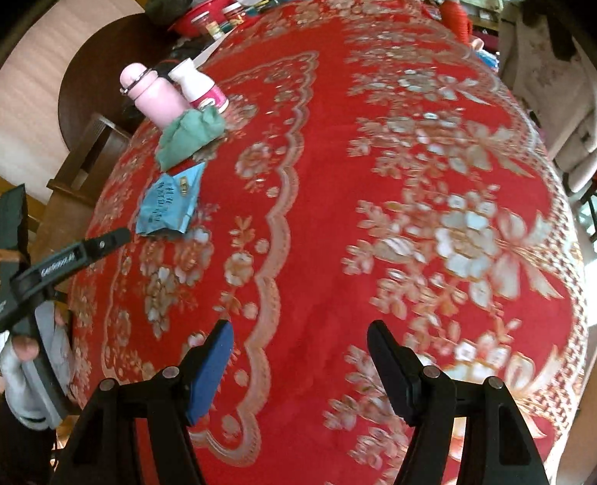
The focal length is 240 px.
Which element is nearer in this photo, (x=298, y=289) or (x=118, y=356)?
(x=298, y=289)

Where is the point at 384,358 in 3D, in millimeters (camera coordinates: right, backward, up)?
(36, -85, -47)

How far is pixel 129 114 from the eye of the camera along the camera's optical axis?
2.197 ft

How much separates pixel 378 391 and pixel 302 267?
0.325ft

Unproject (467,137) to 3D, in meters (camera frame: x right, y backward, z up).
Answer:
(0.153, -0.161, 0.100)

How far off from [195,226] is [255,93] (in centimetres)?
23.1

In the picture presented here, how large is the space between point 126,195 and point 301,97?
1.129 feet

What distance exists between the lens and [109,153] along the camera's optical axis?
708mm

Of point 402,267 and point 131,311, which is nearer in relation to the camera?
point 402,267

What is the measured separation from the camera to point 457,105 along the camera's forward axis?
178mm

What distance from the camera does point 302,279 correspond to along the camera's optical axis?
0.540 ft

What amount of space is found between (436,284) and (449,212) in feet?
0.18

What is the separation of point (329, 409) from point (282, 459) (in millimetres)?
56

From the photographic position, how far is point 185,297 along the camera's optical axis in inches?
7.80

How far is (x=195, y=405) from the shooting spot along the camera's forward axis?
0.195 ft

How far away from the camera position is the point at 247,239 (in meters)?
0.20

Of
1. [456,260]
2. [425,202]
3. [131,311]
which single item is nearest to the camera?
[456,260]

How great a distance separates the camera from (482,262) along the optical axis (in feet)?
0.40

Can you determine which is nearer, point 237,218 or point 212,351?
point 212,351

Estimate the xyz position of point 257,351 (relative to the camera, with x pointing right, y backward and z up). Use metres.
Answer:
(-0.029, -0.154, -0.077)

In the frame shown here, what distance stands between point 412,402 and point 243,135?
298 millimetres

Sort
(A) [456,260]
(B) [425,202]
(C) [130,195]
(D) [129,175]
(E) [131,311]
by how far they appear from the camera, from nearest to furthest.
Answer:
(A) [456,260]
(B) [425,202]
(E) [131,311]
(C) [130,195]
(D) [129,175]

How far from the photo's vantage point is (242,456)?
122mm
